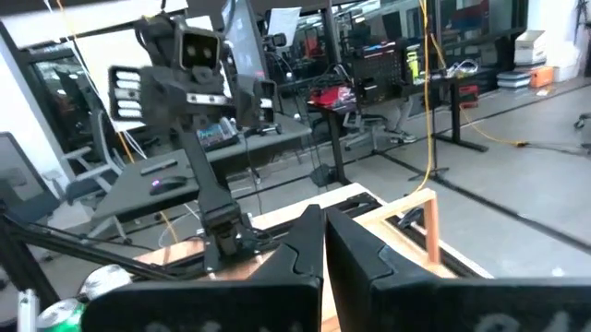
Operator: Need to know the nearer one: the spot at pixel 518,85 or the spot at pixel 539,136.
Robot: spot at pixel 539,136
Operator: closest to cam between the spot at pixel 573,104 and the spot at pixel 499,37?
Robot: spot at pixel 573,104
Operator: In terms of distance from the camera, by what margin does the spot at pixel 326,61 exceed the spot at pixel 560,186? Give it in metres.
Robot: 1.43
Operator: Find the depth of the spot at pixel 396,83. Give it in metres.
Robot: 2.26
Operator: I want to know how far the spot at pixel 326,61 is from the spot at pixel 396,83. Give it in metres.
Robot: 1.45
